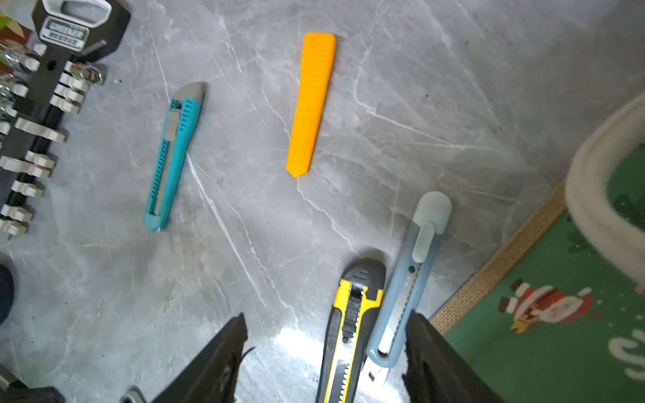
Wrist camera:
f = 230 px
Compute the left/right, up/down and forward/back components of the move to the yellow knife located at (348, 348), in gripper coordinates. Right: 23 mm, down: 106 mm, forward: 60 mm.
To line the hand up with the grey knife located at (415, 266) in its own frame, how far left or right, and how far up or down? Right: 82 mm, down: 49 mm.
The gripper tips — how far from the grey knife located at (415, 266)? 133 mm.
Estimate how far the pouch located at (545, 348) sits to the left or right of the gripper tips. Right: 116 mm.
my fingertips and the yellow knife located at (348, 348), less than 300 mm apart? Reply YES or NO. YES.
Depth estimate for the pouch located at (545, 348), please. 118 mm.
